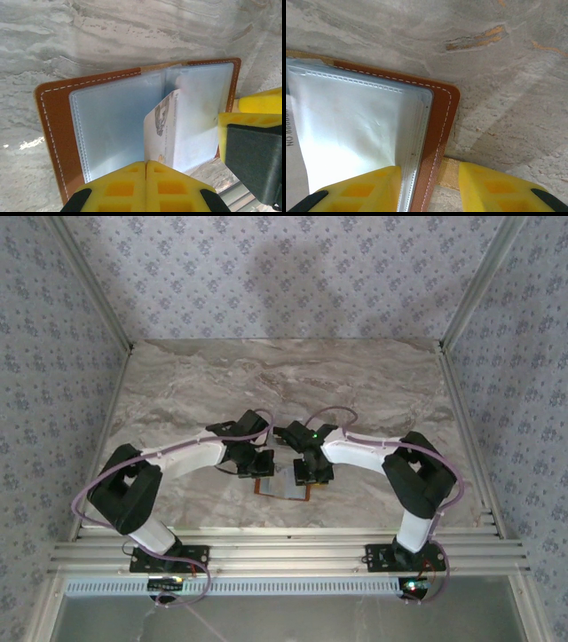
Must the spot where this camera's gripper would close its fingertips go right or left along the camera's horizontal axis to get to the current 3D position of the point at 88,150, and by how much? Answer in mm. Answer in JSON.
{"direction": "left", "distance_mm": 37}

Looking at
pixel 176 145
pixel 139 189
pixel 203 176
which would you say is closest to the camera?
pixel 139 189

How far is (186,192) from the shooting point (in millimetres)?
62

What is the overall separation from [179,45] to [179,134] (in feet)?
0.217

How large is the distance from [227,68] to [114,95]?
0.095 metres

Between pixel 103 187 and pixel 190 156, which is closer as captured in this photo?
pixel 103 187

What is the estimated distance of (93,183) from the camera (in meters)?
0.067

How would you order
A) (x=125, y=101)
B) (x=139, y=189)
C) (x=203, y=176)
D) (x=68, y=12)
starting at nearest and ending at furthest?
(x=139, y=189)
(x=68, y=12)
(x=125, y=101)
(x=203, y=176)

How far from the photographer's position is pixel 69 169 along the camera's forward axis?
0.113 m

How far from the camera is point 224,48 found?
141 mm

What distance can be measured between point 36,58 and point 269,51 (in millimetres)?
199

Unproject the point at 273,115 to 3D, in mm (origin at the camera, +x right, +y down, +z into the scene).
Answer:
(85, 6, 111)

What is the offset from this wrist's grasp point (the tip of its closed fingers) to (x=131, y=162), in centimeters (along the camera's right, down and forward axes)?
(-1.0, 0.7, 3.7)

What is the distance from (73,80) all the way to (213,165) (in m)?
0.177

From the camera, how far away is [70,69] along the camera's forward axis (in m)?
0.096

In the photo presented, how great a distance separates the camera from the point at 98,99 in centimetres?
10.4

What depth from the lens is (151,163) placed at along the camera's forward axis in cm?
8.4

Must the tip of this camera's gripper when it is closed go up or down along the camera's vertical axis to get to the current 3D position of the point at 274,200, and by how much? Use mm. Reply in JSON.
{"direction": "down", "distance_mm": 26}

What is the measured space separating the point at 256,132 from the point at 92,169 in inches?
4.20

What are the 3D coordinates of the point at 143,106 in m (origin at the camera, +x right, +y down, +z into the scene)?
(0.000, 0.000, 0.119)

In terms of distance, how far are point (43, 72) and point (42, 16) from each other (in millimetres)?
27

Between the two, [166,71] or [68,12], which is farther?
[166,71]

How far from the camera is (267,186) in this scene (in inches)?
4.21

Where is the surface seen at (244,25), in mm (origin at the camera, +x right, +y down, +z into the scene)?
(84, -67, 142)

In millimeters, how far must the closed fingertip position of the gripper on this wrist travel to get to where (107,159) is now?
38

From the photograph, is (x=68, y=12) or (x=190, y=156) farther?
(x=190, y=156)

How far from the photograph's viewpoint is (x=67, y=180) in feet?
0.381
